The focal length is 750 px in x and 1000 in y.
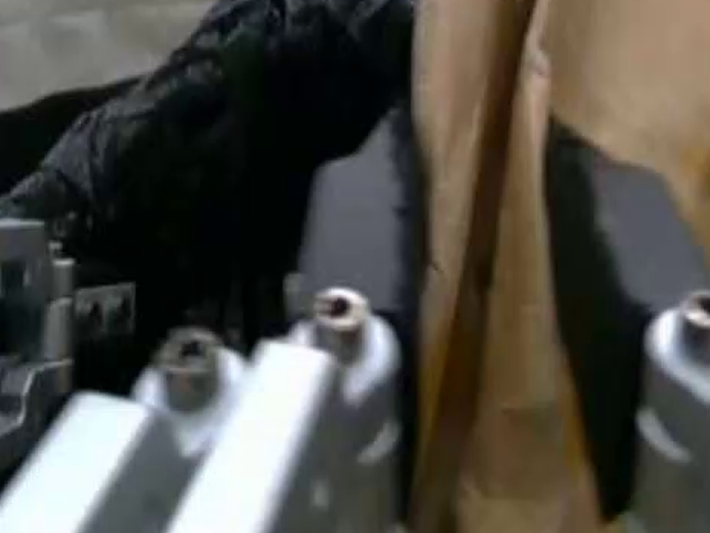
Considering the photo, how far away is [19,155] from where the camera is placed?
0.542 metres

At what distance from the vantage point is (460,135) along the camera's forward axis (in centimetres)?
11.9

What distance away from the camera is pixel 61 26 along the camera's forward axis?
516mm

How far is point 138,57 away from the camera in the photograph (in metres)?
0.568

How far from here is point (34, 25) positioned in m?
0.502

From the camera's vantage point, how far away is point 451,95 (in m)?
0.120

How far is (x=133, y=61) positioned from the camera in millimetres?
566
